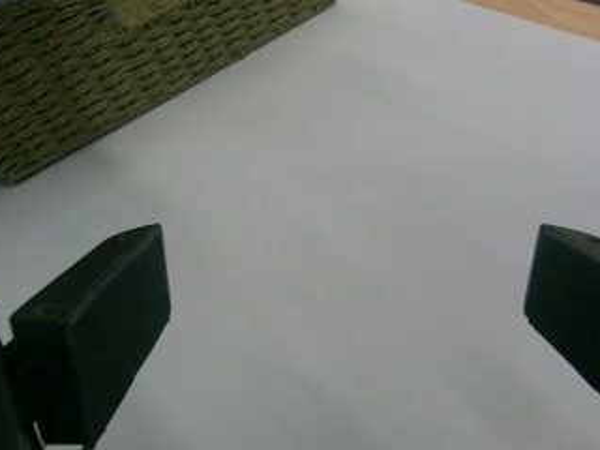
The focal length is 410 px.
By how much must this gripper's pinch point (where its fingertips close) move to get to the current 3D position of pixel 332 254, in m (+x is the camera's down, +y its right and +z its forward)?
(0.012, 0.010, 0.148)

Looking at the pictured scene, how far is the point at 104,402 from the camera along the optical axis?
6.8 centimetres

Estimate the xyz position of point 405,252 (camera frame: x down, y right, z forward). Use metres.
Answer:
(0.017, 0.066, 0.252)

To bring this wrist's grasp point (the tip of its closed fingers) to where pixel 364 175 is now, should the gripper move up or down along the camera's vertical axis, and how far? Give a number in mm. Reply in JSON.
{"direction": "up", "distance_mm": 42}

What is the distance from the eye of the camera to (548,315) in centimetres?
8.8

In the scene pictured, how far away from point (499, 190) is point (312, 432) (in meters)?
0.193

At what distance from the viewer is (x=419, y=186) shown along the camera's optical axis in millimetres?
282

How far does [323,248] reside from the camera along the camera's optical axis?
26.3 centimetres

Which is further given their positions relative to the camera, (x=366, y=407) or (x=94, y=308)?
(x=366, y=407)

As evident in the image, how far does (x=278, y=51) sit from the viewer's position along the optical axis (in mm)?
408

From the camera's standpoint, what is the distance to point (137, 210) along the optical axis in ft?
1.001

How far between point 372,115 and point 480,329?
190 mm

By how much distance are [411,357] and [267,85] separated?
0.891ft

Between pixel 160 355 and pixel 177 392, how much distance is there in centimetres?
2.5

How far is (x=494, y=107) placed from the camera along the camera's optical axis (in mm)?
319

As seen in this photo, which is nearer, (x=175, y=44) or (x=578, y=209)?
(x=578, y=209)

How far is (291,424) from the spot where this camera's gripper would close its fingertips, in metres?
0.133

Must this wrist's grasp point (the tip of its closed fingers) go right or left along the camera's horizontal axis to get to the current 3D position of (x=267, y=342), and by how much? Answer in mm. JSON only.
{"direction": "left", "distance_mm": 30}

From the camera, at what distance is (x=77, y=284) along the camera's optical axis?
68mm

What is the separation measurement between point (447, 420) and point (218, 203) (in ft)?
0.656

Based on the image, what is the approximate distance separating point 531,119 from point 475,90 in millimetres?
52

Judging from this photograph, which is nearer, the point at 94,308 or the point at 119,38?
the point at 94,308

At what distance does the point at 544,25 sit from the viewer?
1.230 feet

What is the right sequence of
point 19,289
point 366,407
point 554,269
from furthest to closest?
point 19,289 → point 366,407 → point 554,269

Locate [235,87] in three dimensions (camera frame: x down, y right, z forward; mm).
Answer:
(-129, -60, 381)

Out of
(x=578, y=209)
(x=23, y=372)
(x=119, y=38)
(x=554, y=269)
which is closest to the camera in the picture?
(x=23, y=372)

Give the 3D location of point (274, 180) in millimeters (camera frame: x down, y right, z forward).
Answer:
(-33, -19, 304)
